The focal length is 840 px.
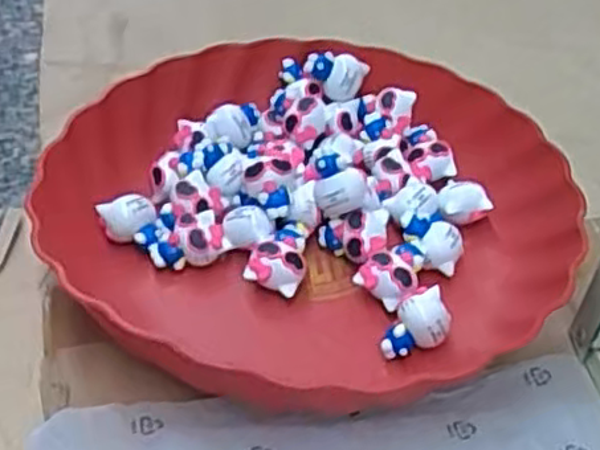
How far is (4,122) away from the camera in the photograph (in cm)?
49.2

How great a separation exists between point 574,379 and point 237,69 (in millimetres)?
242

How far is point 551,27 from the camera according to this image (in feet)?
1.895

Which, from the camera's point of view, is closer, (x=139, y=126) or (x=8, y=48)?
(x=139, y=126)

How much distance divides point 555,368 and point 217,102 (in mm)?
228

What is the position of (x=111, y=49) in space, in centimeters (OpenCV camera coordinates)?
(-11.6, -10.8, 52.3)

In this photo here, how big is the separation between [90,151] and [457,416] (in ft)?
0.706

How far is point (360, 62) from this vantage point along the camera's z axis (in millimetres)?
476

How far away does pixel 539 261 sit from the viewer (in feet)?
1.289

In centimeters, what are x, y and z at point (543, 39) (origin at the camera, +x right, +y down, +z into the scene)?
(16.5, -12.6, 56.3)

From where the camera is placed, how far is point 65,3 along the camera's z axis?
581 millimetres

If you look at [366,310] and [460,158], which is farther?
[460,158]

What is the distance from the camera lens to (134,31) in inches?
21.20

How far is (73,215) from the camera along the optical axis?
0.399 m

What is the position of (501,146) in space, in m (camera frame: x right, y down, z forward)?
(0.107, -0.042, 0.443)

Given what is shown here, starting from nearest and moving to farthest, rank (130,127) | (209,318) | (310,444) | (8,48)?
(310,444) → (209,318) → (130,127) → (8,48)

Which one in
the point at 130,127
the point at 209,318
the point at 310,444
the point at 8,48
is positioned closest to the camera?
the point at 310,444

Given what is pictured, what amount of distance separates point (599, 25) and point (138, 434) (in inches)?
16.63

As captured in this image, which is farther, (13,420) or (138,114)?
(138,114)

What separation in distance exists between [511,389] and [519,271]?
6.5 centimetres

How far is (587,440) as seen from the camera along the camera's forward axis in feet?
1.123

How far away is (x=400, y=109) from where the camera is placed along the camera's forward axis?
1.535ft

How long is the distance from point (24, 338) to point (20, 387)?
2.7 centimetres
